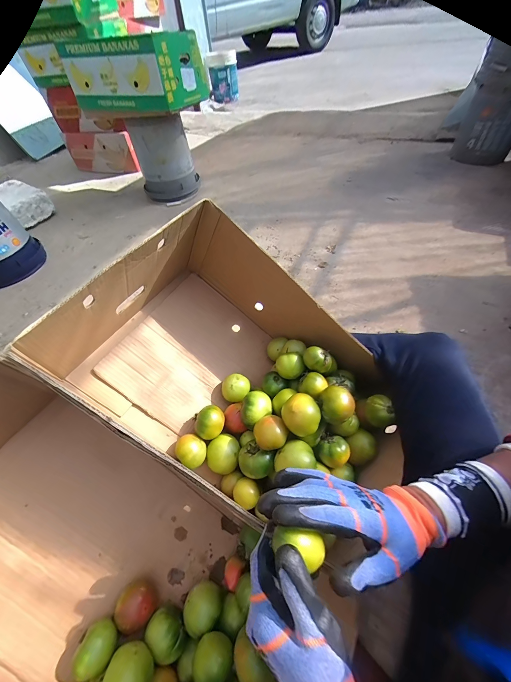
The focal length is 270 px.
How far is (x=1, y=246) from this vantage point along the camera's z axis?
105.0 centimetres

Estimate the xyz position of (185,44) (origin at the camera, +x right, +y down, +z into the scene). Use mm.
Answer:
(-290, -1220, 1102)

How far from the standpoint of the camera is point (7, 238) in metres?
1.054

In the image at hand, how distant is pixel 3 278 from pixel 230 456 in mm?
1255

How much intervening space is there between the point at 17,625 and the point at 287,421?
0.475 meters

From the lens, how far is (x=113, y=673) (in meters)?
0.338

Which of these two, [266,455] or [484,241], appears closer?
[266,455]

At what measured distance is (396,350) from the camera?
469mm

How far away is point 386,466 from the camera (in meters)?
0.447

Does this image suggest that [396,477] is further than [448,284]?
No

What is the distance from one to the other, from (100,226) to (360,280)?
129.4cm

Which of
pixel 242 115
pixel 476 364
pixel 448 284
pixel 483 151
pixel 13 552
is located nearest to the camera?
pixel 13 552

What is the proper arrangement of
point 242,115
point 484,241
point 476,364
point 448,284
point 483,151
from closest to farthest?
point 476,364
point 448,284
point 484,241
point 483,151
point 242,115

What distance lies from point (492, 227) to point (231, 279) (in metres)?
1.216

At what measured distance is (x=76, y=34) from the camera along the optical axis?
1376mm

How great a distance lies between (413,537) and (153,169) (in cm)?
169.1

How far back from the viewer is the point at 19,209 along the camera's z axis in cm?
136.6

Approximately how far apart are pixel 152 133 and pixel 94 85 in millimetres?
268

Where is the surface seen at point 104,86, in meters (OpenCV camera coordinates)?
(-0.644, -1.090, 1.146)

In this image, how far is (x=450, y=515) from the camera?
0.888 ft

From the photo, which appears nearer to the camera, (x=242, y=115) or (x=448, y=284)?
(x=448, y=284)

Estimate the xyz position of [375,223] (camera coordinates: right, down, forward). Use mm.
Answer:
(523, -511, 1168)

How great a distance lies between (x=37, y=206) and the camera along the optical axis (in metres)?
1.411
